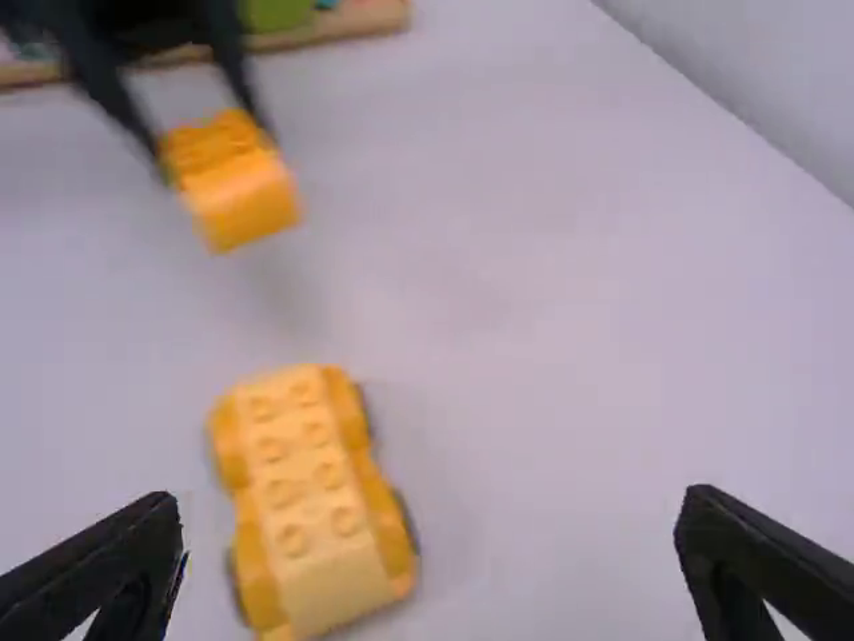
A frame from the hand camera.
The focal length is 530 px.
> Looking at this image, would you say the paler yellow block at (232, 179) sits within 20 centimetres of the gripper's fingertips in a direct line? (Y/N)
Y
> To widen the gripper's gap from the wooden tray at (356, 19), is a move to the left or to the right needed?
right
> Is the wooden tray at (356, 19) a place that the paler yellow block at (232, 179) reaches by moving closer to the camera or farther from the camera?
farther
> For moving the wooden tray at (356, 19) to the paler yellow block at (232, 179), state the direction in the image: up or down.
down
